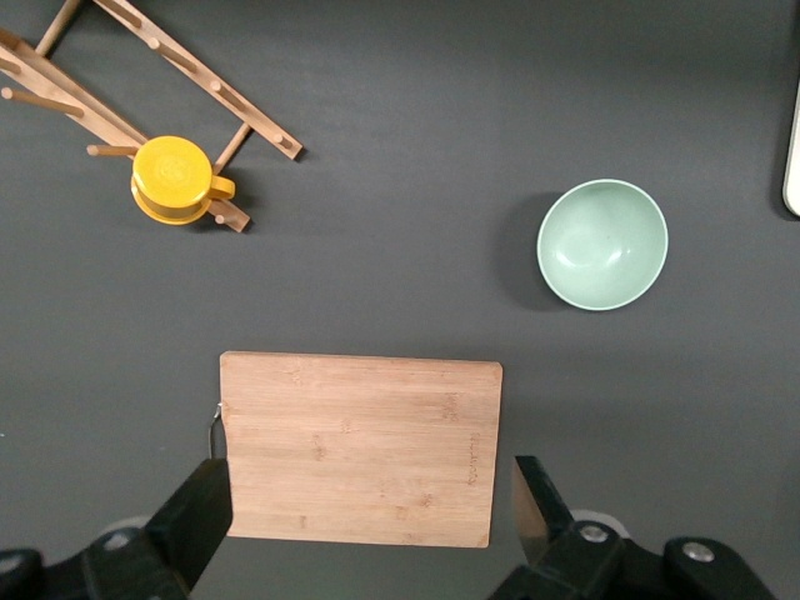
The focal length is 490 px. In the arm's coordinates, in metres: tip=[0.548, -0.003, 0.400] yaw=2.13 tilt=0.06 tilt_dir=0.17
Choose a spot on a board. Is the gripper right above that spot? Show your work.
Board: at (354, 449)
Going straight down, the gripper lands at: (403, 308)
Gap right in the picture ≈ -0.061 m
Gap up in the picture ≈ -0.169 m
Picture right, in the arm's axes = (cos(yaw), sin(yaw)) = (cos(2.13), sin(2.13)) = (-0.531, 0.848)
Picture up, in the arm's axes = (-sin(yaw), cos(yaw)) = (-0.848, -0.531)
Move = gap right · picture right + gap up · picture up = -0.061 · (-0.531, 0.848) + (-0.169) · (-0.848, -0.531) = (0.176, 0.038) m
Target = tip + move = (0.548, -0.003) + (0.176, 0.038) = (0.724, 0.035) m
Distance to move = √(0.176² + 0.038²) = 0.180 m
Lined up (within 0.02 m)? 0.180 ≥ 0.02, so no
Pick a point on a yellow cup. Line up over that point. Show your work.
Yellow cup: at (176, 184)
Going straight down, the gripper lands at: (403, 308)
Gap right in the picture ≈ -0.203 m
Gap up in the picture ≈ 0.134 m
Picture right, in the arm's axes = (cos(yaw), sin(yaw)) = (cos(2.13), sin(2.13)) = (-0.531, 0.848)
Picture up, in the arm's axes = (-sin(yaw), cos(yaw)) = (-0.848, -0.531)
Move = gap right · picture right + gap up · picture up = -0.203 · (-0.531, 0.848) + 0.134 · (-0.848, -0.531) = (-0.006, -0.243) m
Target = tip + move = (0.548, -0.003) + (-0.006, -0.243) = (0.542, -0.246) m
Distance to move = √((-0.006)² + (-0.243)²) = 0.243 m
Lined up before moving (within 0.02 m)? 0.243 ≥ 0.02, so no
